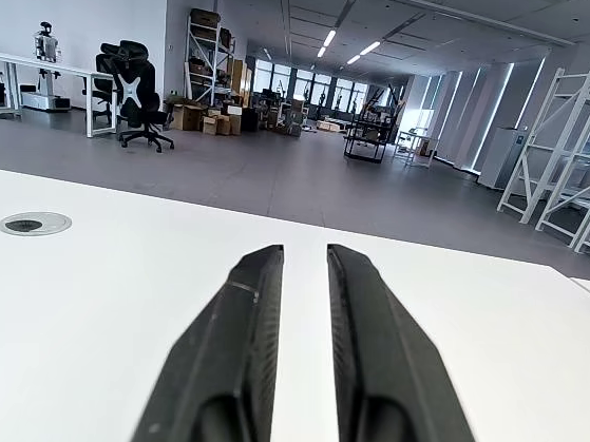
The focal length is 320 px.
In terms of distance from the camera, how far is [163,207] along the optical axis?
17.19 inches

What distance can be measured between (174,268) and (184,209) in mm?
151

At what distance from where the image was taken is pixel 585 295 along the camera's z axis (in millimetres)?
422

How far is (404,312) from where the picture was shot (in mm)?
64

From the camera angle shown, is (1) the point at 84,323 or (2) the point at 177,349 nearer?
(2) the point at 177,349

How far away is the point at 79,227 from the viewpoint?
34.8cm

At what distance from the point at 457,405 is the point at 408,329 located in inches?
0.58

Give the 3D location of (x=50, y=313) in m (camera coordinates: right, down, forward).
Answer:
(-0.170, 0.065, 0.228)

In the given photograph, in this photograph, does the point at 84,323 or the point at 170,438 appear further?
the point at 84,323

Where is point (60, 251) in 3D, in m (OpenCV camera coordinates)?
(-0.215, 0.028, 0.303)

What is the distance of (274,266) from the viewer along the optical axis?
80 millimetres

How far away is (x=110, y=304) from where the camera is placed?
247 mm

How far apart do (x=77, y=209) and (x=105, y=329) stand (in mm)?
223

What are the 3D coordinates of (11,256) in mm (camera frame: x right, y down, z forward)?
(-242, 31, 281)

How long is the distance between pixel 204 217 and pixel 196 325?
14.91 inches

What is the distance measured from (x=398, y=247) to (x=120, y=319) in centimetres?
35.7

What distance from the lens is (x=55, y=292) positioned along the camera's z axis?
0.249 metres

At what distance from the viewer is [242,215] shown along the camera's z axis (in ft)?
1.511

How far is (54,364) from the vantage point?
19.0 centimetres
